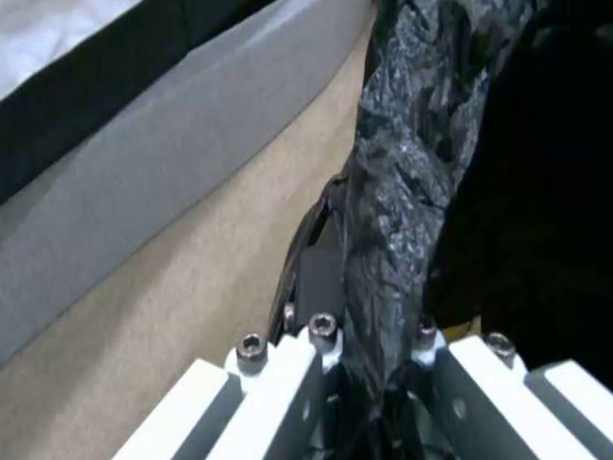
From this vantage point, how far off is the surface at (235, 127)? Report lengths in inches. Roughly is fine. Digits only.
25
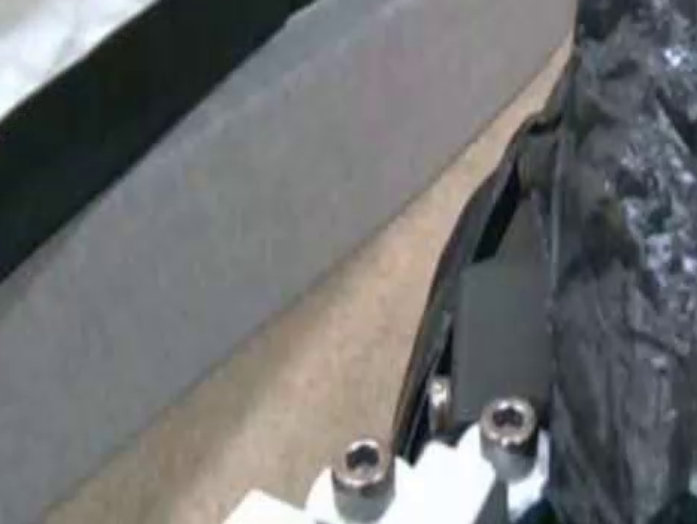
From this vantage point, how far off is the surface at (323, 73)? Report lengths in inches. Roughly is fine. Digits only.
24
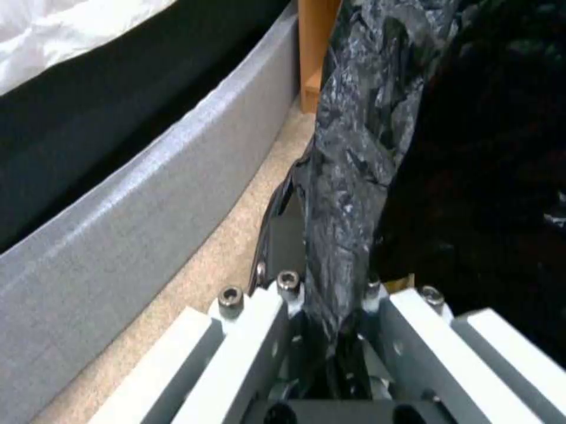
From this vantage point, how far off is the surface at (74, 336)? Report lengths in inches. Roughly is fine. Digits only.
17
